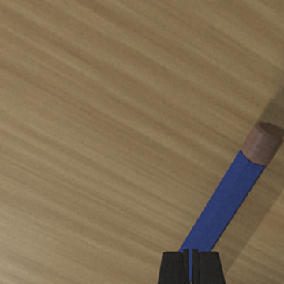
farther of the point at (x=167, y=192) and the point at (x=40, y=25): The point at (x=167, y=192)
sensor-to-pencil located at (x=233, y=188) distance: 0.15 m
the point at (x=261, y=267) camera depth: 0.18 m
